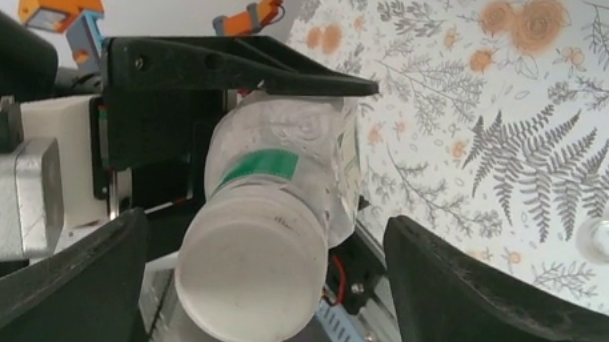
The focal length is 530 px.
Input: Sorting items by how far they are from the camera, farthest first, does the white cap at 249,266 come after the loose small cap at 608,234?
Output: yes
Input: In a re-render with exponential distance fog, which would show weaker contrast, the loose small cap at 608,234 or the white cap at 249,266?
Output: the loose small cap
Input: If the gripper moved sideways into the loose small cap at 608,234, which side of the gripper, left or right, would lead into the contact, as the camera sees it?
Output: right
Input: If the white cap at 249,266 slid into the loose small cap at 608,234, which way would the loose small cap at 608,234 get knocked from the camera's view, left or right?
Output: right
